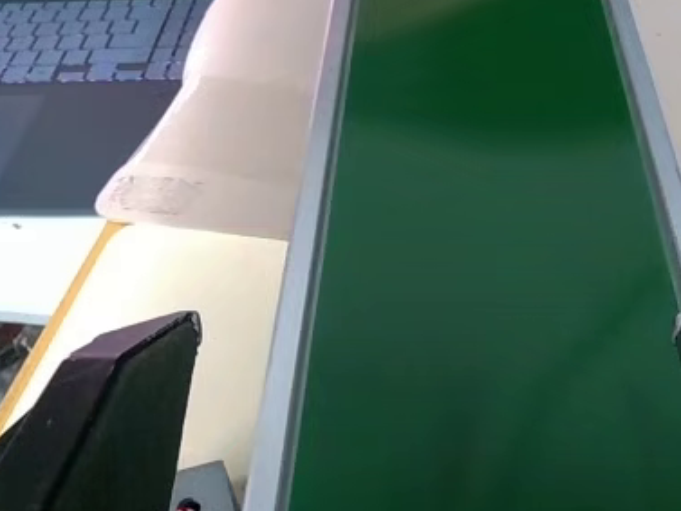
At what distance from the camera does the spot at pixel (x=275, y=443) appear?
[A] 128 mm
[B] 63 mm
A

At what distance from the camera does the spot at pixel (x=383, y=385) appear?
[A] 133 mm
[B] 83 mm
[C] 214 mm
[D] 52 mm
A

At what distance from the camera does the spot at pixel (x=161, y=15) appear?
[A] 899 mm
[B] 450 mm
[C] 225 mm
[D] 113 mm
B

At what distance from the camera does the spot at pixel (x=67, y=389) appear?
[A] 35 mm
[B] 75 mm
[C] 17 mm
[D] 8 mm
B

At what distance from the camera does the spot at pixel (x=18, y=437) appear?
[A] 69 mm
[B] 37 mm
A

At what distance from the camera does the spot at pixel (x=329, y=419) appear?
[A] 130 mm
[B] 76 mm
A

